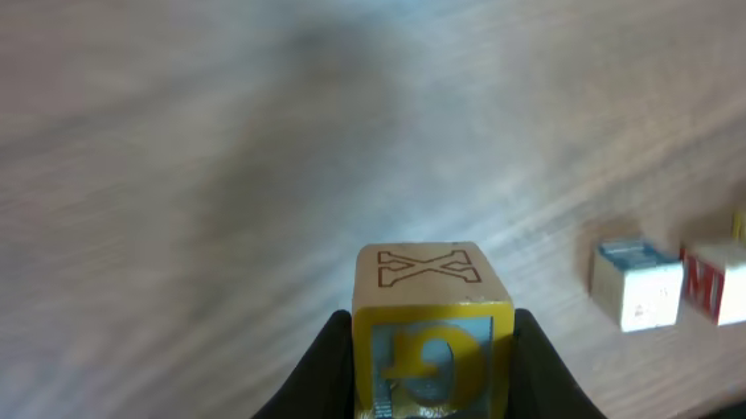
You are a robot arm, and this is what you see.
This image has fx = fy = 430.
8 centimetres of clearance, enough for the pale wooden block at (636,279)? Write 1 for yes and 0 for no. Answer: 1
